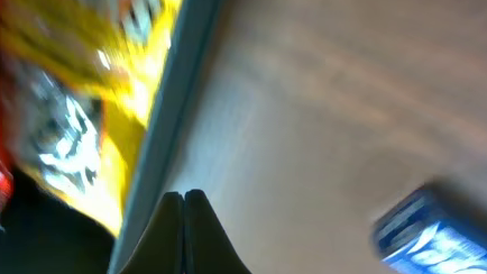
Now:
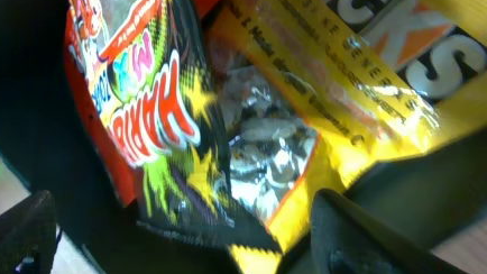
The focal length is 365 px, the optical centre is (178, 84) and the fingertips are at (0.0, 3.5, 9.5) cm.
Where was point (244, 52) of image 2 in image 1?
[19, 53]
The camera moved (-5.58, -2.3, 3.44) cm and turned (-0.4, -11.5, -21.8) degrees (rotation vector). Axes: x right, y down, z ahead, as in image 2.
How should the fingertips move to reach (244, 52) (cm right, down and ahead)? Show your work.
Same point in image 1: (19, 53)
Lens distortion: small
With the camera's turn undone = (19, 53) rotated by (0.4, 11.5, 21.8) degrees = (120, 12)
Shift in x = 120 − 244 = -124 px
Pixels from centre = 120 − 178 = -58 px
Depth = (focal length × move right − pixels from centre × move ahead) ÷ shift = (365 × (-5.58) − (-58) × 3.44) ÷ (-124) = (-2036.7 − (-199.52)) ÷ (-124) = -1837.18 ÷ (-124) = 14.8 cm
Right of the camera = (x − centre x) × depth ÷ focal length = (244 − 178) × 14.8 ÷ 365 = 2.7 cm
Down from the camera = (y − centre y) × depth ÷ focal length = (52 − 84) × 14.8 ÷ 365 = -1.3 cm
Offset = (right, down, depth) − fingertips = (2.7, -1.3, 14.8) − (0.0, 3.5, 9.5) = (2.7, -4.8, 5.3) cm
Is that point where the fingertips would close? no
